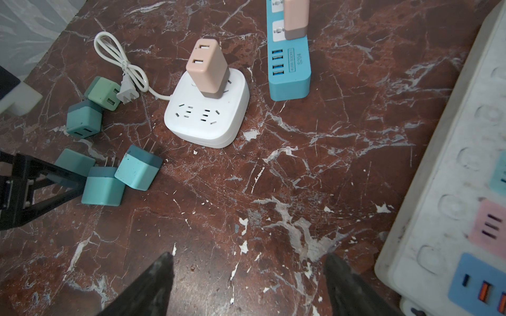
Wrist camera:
<question>Sweeping your eyes right to left across the picture, which one do you see second, the green plug located at (x=104, y=92) or the beige plug located at (x=208, y=68)?</question>
<answer>the green plug</answer>
<question>After a horizontal flip of this photo, the gripper would be on which side of the white square socket: left or right?</question>
<answer>left</answer>
<question>A bar sliding in from the left side of the image would reach which one last, the green plug located at (x=104, y=92) or the white square socket?</question>
<answer>the white square socket</answer>
